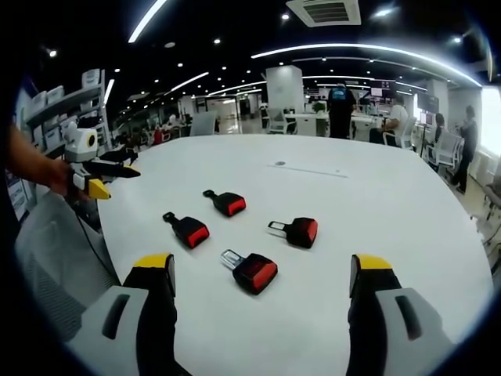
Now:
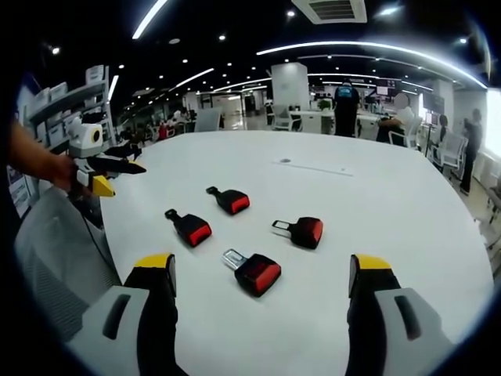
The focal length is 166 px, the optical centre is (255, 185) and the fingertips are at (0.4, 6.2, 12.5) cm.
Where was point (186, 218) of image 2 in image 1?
[184, 220]
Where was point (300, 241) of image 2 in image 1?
[295, 241]
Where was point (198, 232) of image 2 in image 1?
[196, 234]
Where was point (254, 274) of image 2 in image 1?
[251, 273]
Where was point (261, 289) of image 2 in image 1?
[259, 287]
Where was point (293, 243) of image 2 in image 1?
[289, 242]
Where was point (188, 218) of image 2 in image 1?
[186, 220]
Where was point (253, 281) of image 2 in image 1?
[250, 279]
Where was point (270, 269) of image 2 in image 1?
[267, 267]
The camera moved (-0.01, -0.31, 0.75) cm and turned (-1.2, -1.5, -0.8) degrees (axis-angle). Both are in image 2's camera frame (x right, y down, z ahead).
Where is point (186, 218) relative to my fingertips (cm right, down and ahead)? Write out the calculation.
In image 1: (184, 220)
Lens distortion: small
With the camera's turn undone = (184, 220) rotated by (1.2, 1.5, 0.8) degrees = (189, 215)
Parallax in x = 189 - 186 = 3 px, too small to triangulate
Estimated depth ≈ 31.3 cm
Right of the camera ≈ -13.9 cm
Down from the camera ≈ 6.7 cm
Offset = (right, down, depth) - fingertips = (-13.9, 6.7, 31.3) - (0.4, 6.2, 12.5) = (-14.3, 0.5, 18.8) cm
Would the fingertips close on that exact spot? no
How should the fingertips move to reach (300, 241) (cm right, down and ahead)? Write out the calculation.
In image 1: (295, 241)
Lens distortion: small
With the camera's turn undone = (295, 241) rotated by (1.2, 1.5, 0.8) degrees = (299, 238)
Parallax in y = 238 - 241 = -3 px, too small to triangulate
Estimated depth ≈ 25.7 cm
Right of the camera ≈ 7.5 cm
Down from the camera ≈ 9.3 cm
Offset = (right, down, depth) - fingertips = (7.5, 9.3, 25.7) - (0.4, 6.2, 12.5) = (7.1, 3.1, 13.2) cm
Would the fingertips close on that exact spot? no
